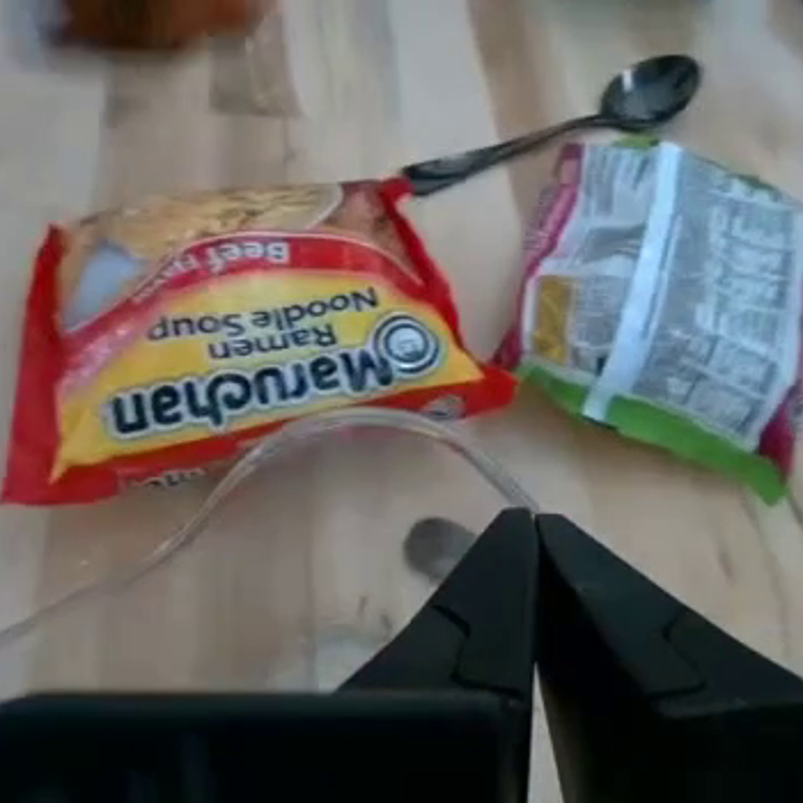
Query: What is the maximum extent of the packet at (244,308), in inches? A rough figure will do. Just the number.
Result: 5
Query: How far does the camera sit from the packet at (244,308), in inches? A rough figure will do. Just the number.
Result: 9
